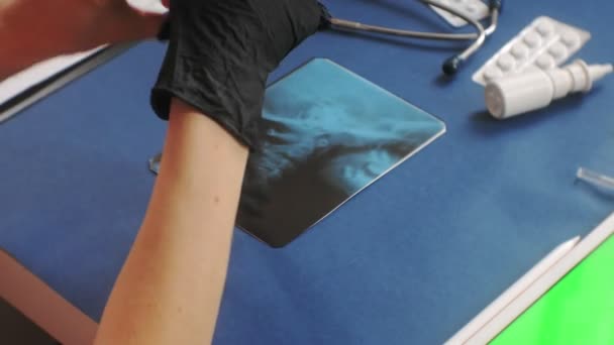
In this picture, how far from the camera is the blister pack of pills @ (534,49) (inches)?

32.0

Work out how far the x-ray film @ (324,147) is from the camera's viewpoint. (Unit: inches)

29.5

